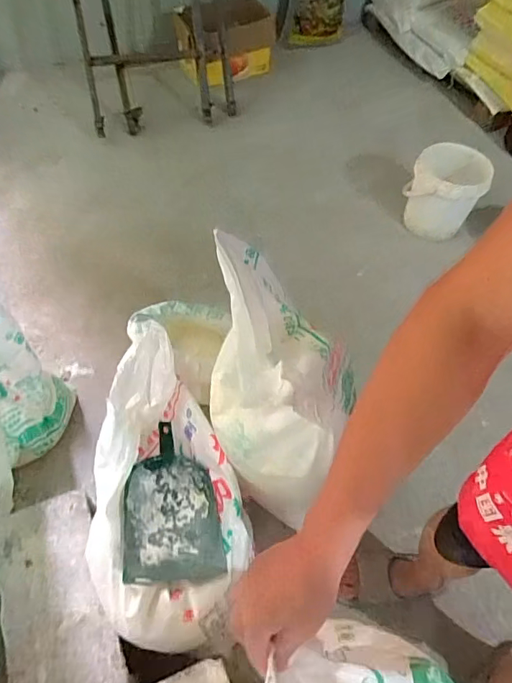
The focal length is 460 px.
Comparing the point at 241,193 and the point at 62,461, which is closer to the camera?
the point at 62,461

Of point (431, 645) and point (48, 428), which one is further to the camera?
point (48, 428)

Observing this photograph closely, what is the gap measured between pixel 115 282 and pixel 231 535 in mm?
978

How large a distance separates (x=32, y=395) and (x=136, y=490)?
40.0 centimetres

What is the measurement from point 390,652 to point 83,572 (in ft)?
1.958

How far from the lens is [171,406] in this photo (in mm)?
1089

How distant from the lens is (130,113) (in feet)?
6.644

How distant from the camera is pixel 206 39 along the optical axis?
2114mm

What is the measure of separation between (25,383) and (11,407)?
6.6cm

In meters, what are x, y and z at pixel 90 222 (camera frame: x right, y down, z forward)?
(-0.706, -0.507, 1.945)

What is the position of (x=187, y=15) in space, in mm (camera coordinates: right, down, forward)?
(-347, -1647, 2306)

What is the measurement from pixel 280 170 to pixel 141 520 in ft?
4.981

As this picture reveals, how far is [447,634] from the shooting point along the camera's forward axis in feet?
3.376

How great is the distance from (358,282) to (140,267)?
2.622ft

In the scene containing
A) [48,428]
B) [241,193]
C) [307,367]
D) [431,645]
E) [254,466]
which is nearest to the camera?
[307,367]

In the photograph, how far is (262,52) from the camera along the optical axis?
2.443 meters

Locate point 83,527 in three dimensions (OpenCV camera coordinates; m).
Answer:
(-0.359, 0.386, 0.948)

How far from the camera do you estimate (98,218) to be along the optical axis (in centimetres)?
195.0

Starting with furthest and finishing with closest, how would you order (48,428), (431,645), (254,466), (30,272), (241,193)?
(241,193)
(30,272)
(48,428)
(431,645)
(254,466)

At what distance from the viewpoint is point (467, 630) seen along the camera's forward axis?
3.379 ft

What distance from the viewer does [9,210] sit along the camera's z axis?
182.4 centimetres

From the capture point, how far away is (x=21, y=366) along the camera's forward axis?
109.4 cm

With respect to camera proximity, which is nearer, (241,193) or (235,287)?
(235,287)
